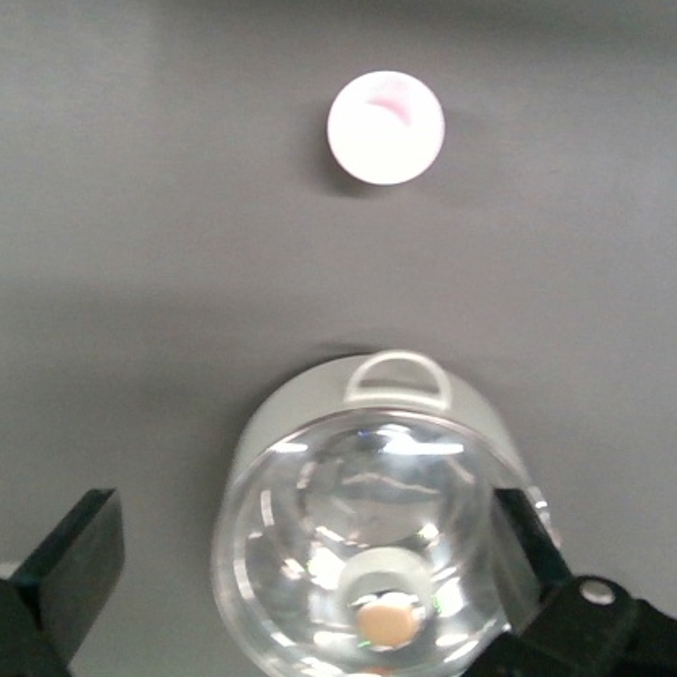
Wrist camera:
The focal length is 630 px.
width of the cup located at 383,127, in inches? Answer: 3.4 in
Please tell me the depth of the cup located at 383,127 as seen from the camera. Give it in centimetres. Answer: 51.1 cm
